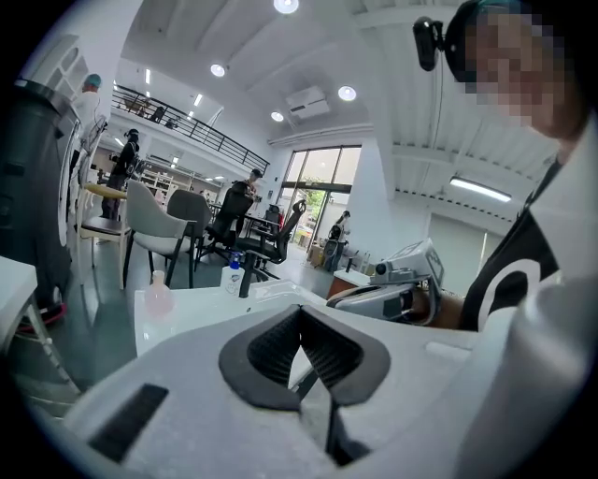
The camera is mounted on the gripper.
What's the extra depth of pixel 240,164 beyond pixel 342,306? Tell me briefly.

I'd say 5.48 m.

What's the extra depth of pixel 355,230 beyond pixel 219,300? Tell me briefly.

I'd say 3.67 m.

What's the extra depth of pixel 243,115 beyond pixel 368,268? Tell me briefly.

I'd say 1.07 m.

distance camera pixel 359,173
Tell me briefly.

About 4.22 m.

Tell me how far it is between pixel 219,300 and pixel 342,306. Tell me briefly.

The distance is about 0.46 m.

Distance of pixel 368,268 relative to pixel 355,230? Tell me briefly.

Somewhere around 1.19 m.

